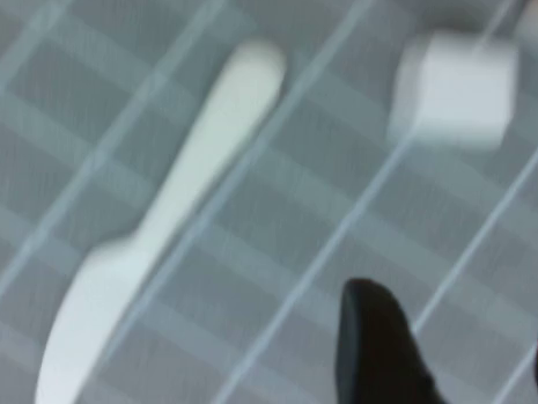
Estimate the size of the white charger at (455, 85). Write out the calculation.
Actual size ≈ 4.6 cm
Edges: (447, 144), (463, 36)
Size in pixels = √((463 - 447)² + (144 - 36)²) = 109 px
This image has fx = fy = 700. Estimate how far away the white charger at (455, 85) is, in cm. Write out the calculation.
Distance = focal length × actual size / size in pixels = 700 × 4.6 / 109 = 29.5 cm
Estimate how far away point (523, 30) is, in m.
0.299
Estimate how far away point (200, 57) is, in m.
0.280
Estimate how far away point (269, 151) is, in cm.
28.9
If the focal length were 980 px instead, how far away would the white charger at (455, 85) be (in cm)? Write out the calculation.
Distance = focal length × actual size / size in pixels = 980 × 4.6 / 109 = 41.4 cm
